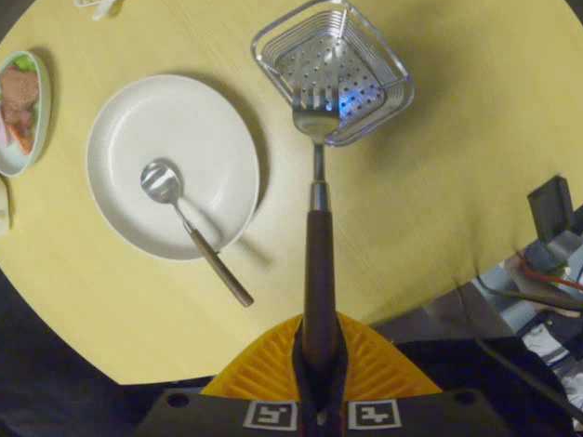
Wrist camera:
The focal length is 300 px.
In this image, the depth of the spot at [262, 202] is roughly 30.1 cm.
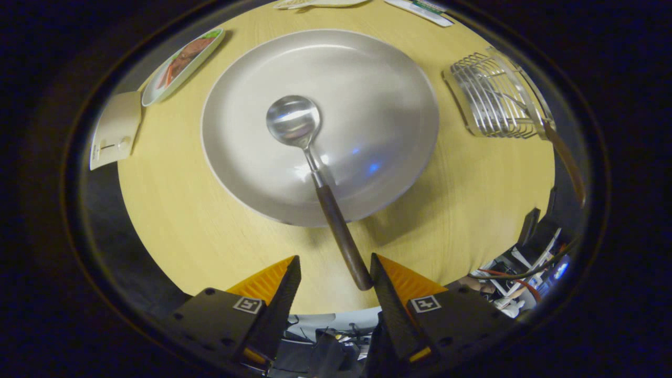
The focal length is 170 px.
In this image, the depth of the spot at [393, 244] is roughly 16.6 cm.
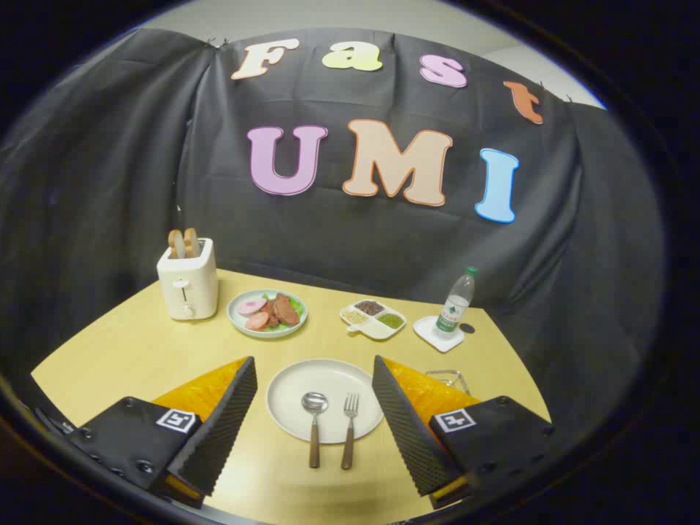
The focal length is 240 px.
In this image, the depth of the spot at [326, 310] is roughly 65.2 cm.
